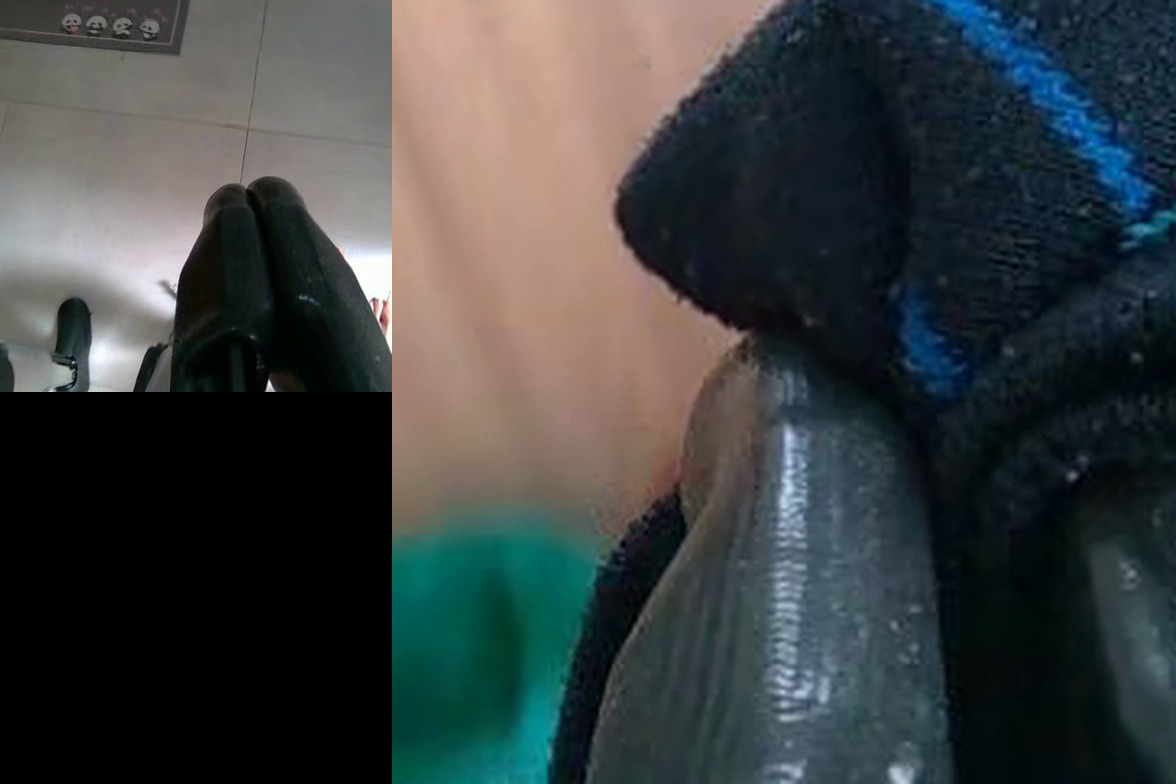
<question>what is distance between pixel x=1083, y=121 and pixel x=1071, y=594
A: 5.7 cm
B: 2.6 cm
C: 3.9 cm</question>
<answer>B: 2.6 cm</answer>
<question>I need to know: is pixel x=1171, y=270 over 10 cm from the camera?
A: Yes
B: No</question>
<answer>B: No</answer>
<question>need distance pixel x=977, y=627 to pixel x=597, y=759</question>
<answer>2.2 cm.</answer>
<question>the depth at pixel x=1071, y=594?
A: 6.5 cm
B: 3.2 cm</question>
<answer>A: 6.5 cm</answer>
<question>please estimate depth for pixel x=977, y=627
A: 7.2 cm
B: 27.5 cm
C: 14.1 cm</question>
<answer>A: 7.2 cm</answer>
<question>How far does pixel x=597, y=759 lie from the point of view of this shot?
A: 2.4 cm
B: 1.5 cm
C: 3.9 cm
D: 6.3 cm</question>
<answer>D: 6.3 cm</answer>
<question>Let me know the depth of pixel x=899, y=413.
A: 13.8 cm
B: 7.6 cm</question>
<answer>B: 7.6 cm</answer>
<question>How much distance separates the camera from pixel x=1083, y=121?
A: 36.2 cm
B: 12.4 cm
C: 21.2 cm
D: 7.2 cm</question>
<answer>D: 7.2 cm</answer>
